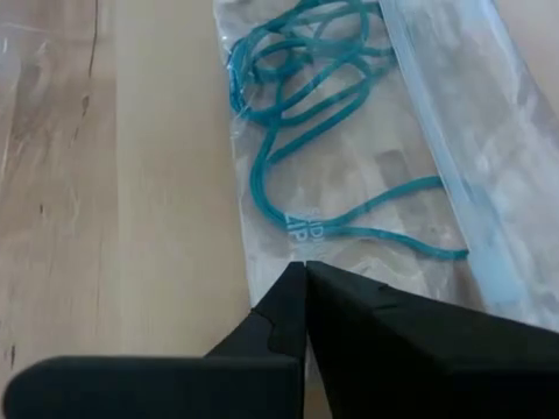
Of the two, the spot at [58, 160] and the spot at [148, 25], which one is farther back? Answer in a sentence. In terms of distance to the camera, between the spot at [58, 160] and the spot at [148, 25] the larger belongs to the spot at [148, 25].
So which is further, the spot at [86, 348] or the spot at [181, 182]? Answer in a sentence. In this photo, of the spot at [86, 348] and the spot at [181, 182], the more distant one is the spot at [181, 182].
The spot at [366, 146] — depth? A rough figure will do. Answer in a sentence. The depth of the spot at [366, 146] is 132 millimeters.
Say the depth of the spot at [509, 76]. A rough figure will do. Answer in a sentence. The spot at [509, 76] lies at roughly 139 millimeters from the camera.
Now find how far the spot at [148, 25] is from the spot at [366, 146]. A rough figure will do. Answer in a sentence. As the crow flies, the spot at [366, 146] to the spot at [148, 25] is 116 millimeters.
